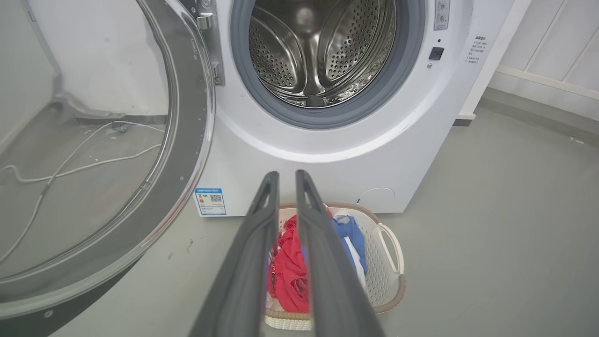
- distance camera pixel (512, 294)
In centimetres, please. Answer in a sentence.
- The image puts pixel (512, 294) at a depth of 55.9 cm.
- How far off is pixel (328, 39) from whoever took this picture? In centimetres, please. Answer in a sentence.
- From where the picture was taken, pixel (328, 39) is about 73.8 cm away.
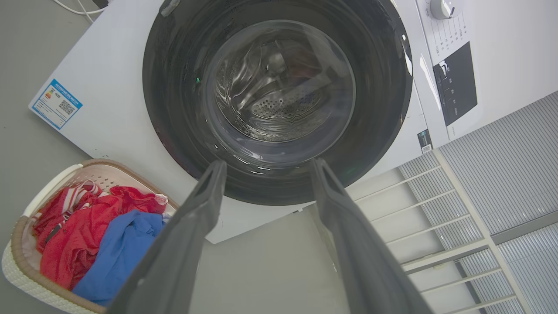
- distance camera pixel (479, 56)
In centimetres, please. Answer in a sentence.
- The image puts pixel (479, 56) at a depth of 41.6 cm.
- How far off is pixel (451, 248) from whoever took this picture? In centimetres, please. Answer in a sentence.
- From where the picture was taken, pixel (451, 248) is about 202.6 cm away.
